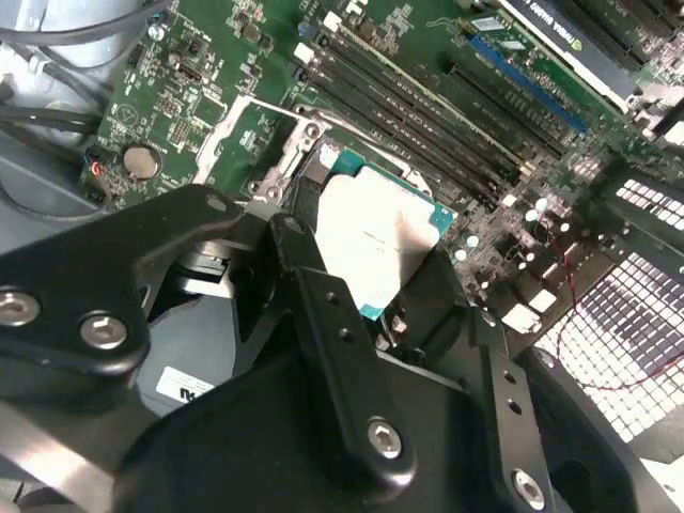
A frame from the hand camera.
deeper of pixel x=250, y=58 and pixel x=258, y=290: pixel x=250, y=58
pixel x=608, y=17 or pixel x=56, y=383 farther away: pixel x=608, y=17
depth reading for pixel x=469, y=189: 10.7 inches
